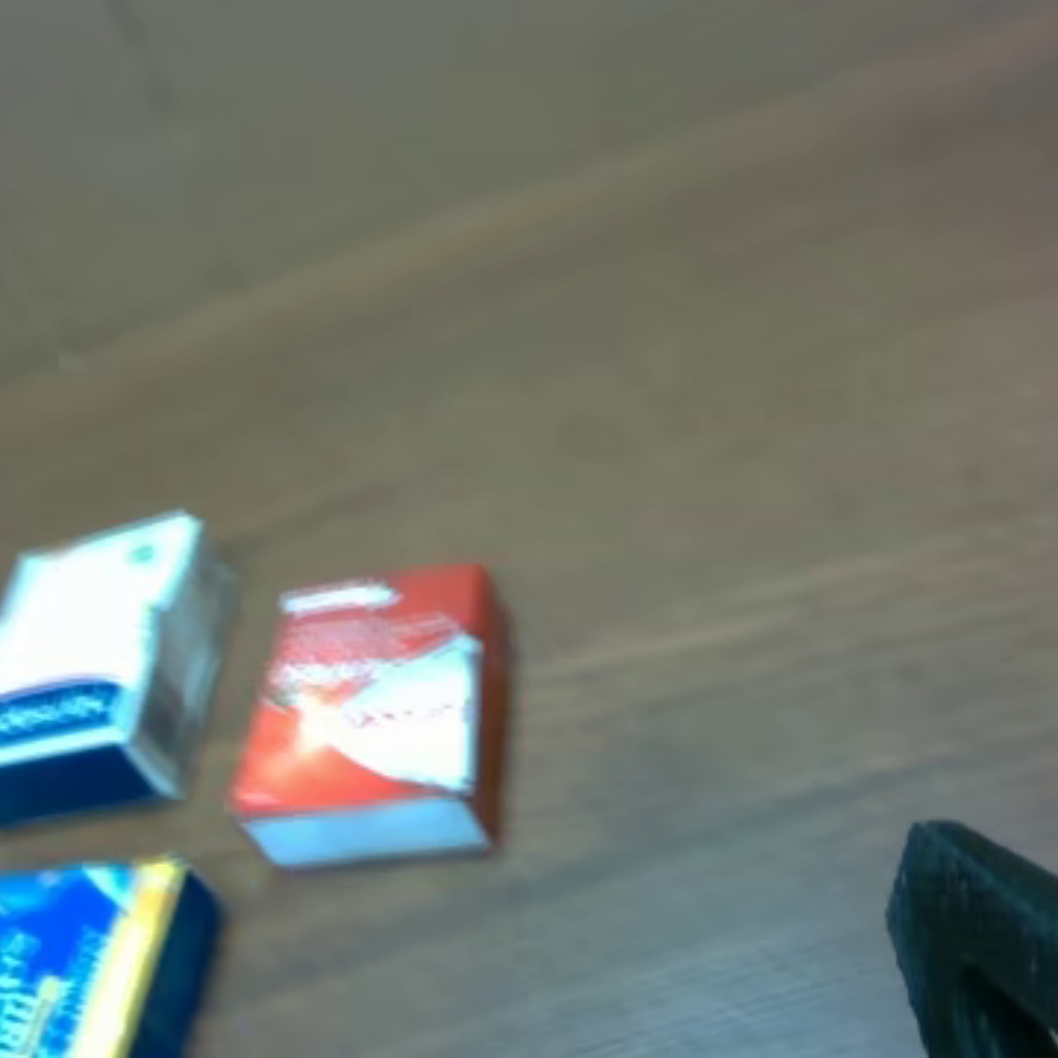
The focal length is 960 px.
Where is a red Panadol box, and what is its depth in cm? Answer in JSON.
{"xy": [365, 783], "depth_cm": 25.8}
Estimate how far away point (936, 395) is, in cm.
33.6
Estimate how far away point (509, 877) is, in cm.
25.7
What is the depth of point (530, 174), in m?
0.587
